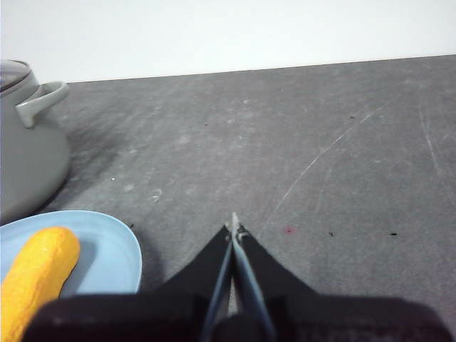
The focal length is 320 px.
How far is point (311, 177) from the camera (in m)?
0.369
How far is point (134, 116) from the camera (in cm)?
58.6
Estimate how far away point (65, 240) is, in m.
0.271
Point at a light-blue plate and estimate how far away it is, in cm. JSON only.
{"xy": [108, 267], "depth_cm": 27.9}
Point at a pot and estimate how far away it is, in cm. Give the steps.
Location: (35, 149)
Opposite edges: (34, 76), (34, 209)
Size in pixels = 209 - 76 = 133 px
Real size ≈ 14.6 cm
Distance from the camera = focal length × real size / size in pixels = 320 × 14.6 / 133 = 35.1 cm
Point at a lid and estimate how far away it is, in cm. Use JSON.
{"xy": [13, 70], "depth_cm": 36.3}
